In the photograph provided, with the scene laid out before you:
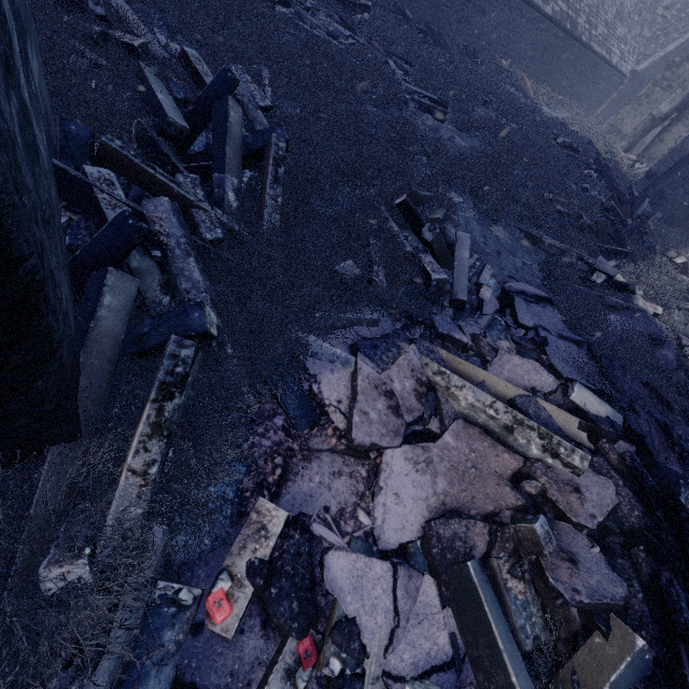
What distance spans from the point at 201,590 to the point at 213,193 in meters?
3.24

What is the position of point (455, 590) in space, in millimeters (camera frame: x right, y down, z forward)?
(709, 1565, 2191)

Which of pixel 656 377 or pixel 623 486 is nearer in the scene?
pixel 623 486

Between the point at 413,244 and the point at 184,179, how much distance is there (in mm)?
2588

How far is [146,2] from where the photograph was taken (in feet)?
16.9

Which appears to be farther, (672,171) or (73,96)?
(672,171)

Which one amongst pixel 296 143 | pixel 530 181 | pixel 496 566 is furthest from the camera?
pixel 530 181

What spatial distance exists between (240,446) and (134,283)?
1228 millimetres

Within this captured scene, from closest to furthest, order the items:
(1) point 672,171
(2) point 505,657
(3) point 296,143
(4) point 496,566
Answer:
(2) point 505,657, (4) point 496,566, (3) point 296,143, (1) point 672,171

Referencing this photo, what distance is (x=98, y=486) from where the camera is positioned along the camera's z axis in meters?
1.78

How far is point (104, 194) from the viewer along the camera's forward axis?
253 centimetres

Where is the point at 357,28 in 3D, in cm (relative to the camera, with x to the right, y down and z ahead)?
(41, -967, 1055)

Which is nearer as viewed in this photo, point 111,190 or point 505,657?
point 505,657

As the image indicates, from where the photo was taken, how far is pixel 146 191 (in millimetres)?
2904

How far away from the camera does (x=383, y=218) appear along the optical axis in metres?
4.48

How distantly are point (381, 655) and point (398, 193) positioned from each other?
4773 mm

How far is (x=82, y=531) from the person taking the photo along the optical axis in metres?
1.62

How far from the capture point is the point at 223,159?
3436 millimetres

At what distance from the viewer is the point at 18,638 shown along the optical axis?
133 cm

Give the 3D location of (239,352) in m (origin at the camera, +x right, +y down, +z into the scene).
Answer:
(-0.78, 0.06, 2.55)

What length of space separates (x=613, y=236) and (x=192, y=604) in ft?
32.4

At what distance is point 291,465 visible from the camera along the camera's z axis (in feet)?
8.00

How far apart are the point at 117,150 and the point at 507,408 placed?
3843mm
